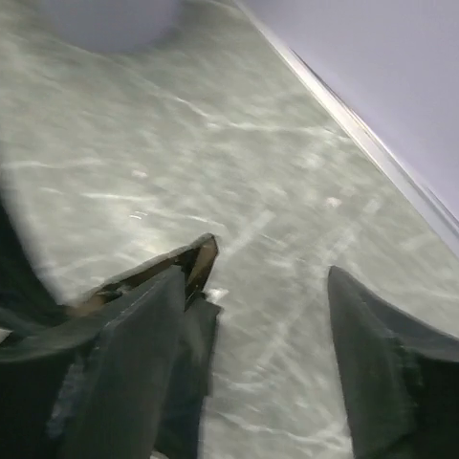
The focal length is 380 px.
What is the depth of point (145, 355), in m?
0.105
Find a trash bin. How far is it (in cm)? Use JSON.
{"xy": [102, 26], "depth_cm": 46.0}
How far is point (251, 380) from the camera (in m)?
0.427
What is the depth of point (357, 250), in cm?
49.8
